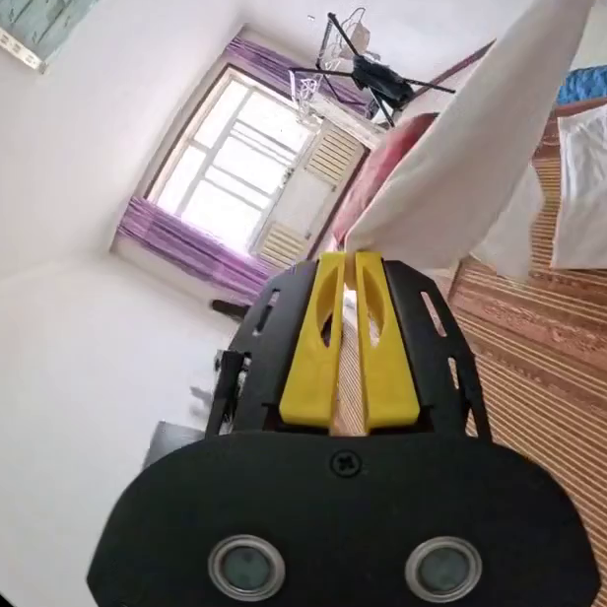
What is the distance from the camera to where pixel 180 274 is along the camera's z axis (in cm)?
382.5

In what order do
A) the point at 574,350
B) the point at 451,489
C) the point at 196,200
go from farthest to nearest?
the point at 196,200 → the point at 574,350 → the point at 451,489

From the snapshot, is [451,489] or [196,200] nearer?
[451,489]

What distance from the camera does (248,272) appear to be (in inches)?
154.06

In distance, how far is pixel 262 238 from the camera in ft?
13.241

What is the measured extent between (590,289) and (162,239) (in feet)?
13.904

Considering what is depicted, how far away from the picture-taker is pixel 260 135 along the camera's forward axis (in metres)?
3.502

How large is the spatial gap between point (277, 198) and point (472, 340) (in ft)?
12.293

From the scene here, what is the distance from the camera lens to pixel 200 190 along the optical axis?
3.666 meters

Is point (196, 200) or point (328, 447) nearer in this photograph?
point (328, 447)

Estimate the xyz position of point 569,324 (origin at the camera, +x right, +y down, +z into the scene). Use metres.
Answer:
(0.470, 0.064, 0.354)

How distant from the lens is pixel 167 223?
3558mm

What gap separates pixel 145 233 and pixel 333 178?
2.873 metres

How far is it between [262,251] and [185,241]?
1.133 m

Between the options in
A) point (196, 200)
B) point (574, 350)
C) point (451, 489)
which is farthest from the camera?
point (196, 200)

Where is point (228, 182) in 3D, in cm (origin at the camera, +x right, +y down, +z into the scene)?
(-113.3, -168.7, 368.8)

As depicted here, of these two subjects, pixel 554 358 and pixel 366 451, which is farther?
pixel 554 358

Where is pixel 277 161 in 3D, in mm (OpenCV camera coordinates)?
(-428, -2035, 3670)

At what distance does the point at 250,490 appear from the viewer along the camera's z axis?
51 millimetres

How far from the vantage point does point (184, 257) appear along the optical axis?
12.246 feet

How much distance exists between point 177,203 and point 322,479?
4.320m

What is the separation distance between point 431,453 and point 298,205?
13.636 feet

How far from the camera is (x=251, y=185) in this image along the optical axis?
3.751m
